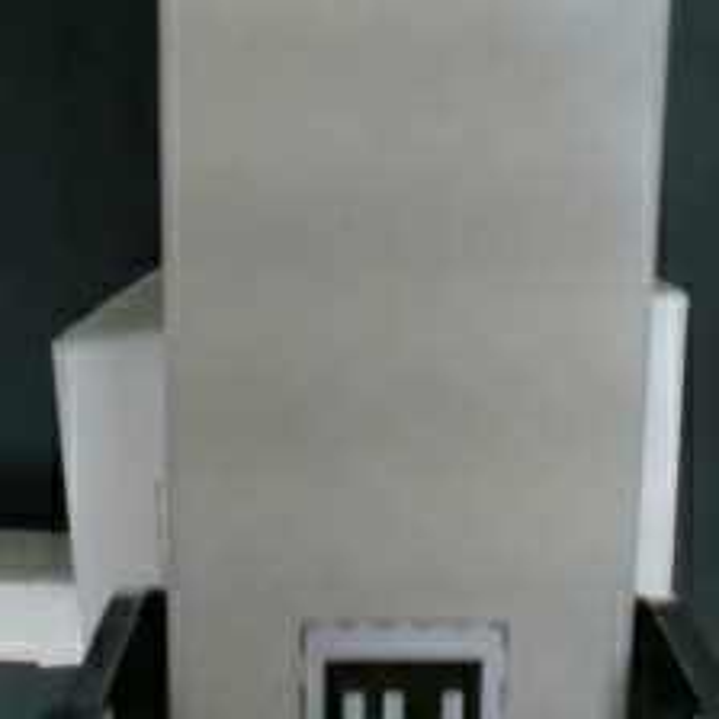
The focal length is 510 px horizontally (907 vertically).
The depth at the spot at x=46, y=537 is 23.9 centimetres.
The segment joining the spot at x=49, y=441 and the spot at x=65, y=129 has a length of 8.0 centimetres.
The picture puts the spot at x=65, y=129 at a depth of 21.8 centimetres.
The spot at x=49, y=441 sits 23.5 centimetres from the camera.
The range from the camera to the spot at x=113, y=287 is 22.7 centimetres.
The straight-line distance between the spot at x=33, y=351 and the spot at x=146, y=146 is 7.5 centimetres.
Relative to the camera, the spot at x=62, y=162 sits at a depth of 22.0 centimetres.
